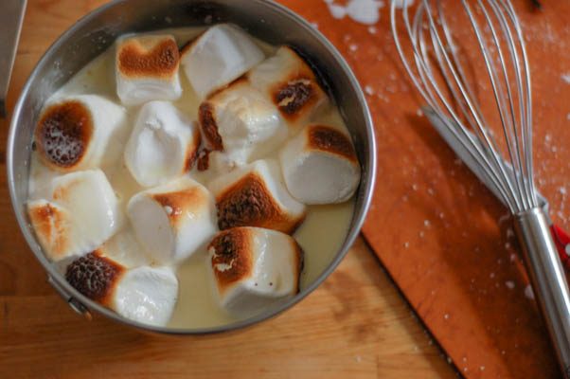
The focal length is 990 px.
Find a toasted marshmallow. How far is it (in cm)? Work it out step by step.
Position in the image: (126, 288)
Edge pixels: (67, 267), (175, 304)
Size in the image = sqrt((175 - 67)^2 + (304 - 267)^2) = 114 px
True size ≈ 4.8 cm
Distance = focal length * true size / size in the image = 990 * 4.8 / 114 = 41.7 cm
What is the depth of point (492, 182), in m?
0.486
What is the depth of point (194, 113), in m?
0.457
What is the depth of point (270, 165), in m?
0.441
